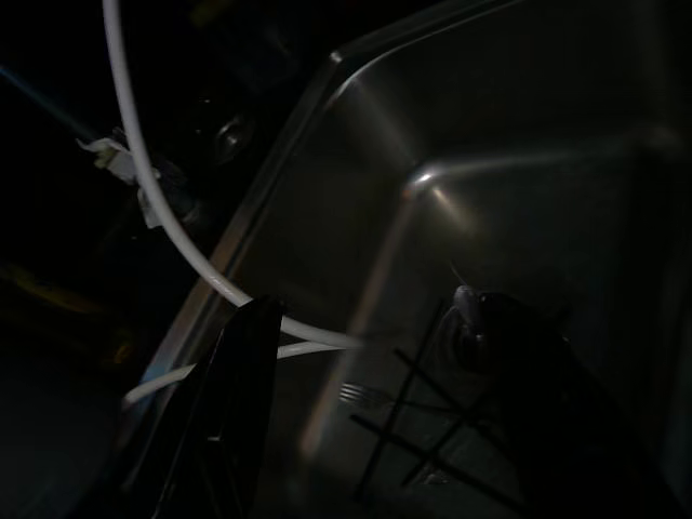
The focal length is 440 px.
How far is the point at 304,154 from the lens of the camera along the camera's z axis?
47.4cm

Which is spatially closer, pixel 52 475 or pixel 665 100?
pixel 52 475

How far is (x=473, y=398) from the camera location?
0.43 meters

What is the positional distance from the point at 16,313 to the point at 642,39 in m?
0.56

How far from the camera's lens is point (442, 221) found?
546 mm

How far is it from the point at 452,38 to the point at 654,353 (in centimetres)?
35.3

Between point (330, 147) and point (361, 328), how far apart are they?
217 mm

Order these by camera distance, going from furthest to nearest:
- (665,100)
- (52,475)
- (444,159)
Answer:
(444,159)
(665,100)
(52,475)

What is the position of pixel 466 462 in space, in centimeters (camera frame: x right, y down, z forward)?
(11.2, 18.9, 39.6)

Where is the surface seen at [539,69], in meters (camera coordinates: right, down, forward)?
(0.195, -0.190, 0.429)

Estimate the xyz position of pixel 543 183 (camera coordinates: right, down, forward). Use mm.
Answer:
(231, -88, 500)

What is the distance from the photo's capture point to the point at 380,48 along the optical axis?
48.3cm

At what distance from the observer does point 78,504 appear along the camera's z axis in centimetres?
30.9

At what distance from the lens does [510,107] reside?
47.9 cm

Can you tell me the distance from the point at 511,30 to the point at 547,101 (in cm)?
9.0

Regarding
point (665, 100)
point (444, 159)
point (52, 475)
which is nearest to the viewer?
point (52, 475)

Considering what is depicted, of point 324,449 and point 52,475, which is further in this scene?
point 324,449

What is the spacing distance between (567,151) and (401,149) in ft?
0.64

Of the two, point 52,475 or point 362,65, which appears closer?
point 52,475

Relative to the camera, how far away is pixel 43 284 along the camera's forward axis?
0.35 m

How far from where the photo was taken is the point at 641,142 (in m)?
0.44

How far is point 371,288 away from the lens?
53.8cm

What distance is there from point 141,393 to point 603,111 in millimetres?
517
